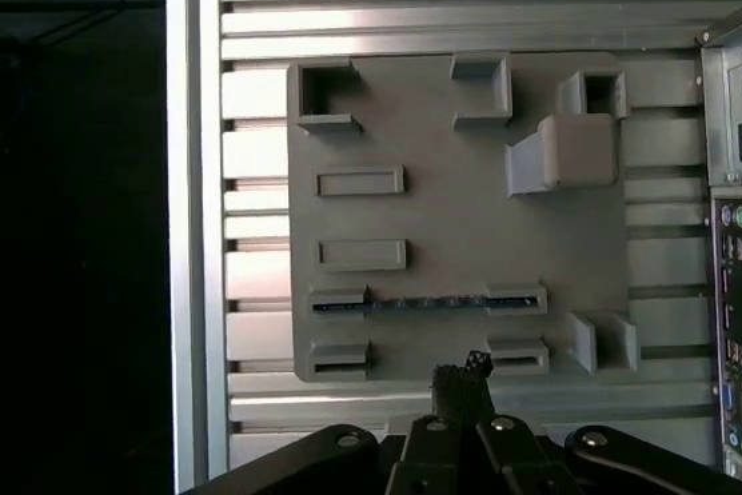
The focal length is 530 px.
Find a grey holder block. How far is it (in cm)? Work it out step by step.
Position in the image: (603, 335)
Edge pixels: (572, 344), (637, 338)
Size in pixels = √((637 − 572)² + (344 − 338)²) = 65 px
Actual size ≈ 3.9 cm
Depth = focal length × actual size ÷ size in pixels = 530 × 3.9 ÷ 65 = 31.8 cm
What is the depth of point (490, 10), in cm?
35.3
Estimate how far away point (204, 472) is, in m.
0.34
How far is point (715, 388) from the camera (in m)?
0.34
